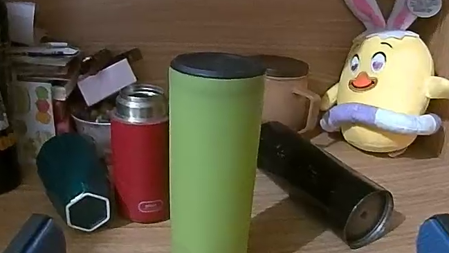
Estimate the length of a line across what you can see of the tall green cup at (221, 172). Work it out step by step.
Real size ≈ 6.0 cm
Opposite edges: (169, 172), (255, 172)
Size in pixels = 255 - 169 = 86 px
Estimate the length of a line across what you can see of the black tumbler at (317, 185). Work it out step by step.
Real size ≈ 5.5 cm
Opposite edges: (306, 205), (335, 158)
Size in pixels = sqrt((335 - 306)^2 + (205 - 158)^2) = 55 px
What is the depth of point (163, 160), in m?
0.385
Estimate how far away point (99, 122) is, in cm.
50.5
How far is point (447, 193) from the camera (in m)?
0.489
